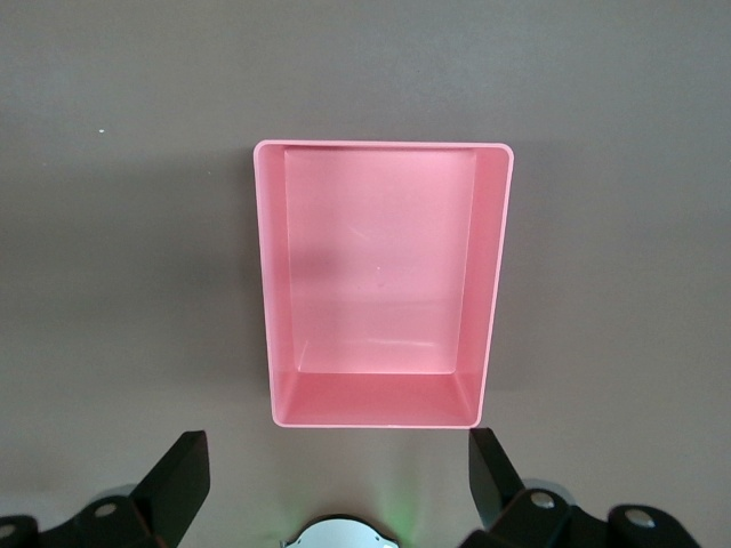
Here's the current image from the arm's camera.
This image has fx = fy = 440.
Q1. Depth estimate for the spot at pixel 202,338, please. Roughly is fine. Reply in plain English.
A1. Estimated at 0.59 m.

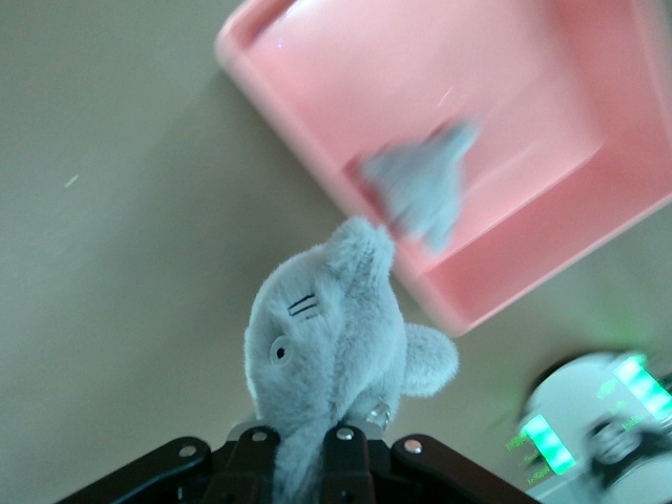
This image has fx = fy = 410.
Q2. Depth estimate for the spot at pixel 584,107, please. Roughly is fine. Reply in plain English.
A2. Estimated at 0.39 m.

